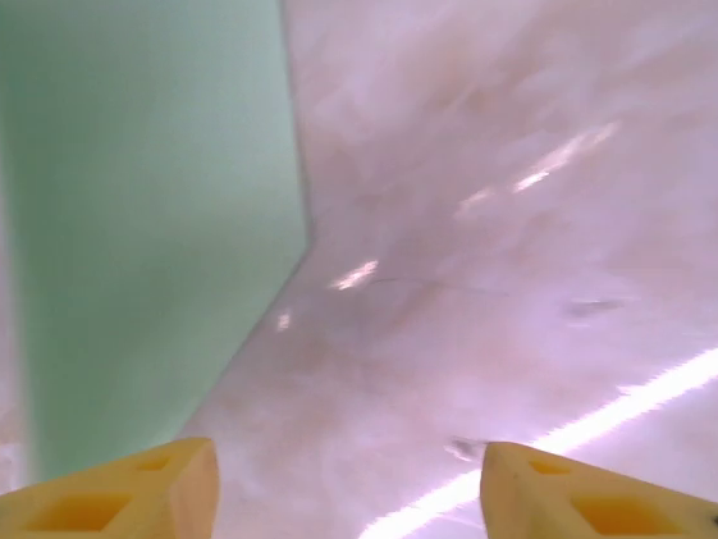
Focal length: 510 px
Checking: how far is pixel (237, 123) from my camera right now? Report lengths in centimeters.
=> Roughly 15.0 cm
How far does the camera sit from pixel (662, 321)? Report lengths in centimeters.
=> Roughly 14.4 cm
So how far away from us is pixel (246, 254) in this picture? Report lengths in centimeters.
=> Roughly 15.3 cm
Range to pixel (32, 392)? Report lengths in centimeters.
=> Roughly 16.4 cm
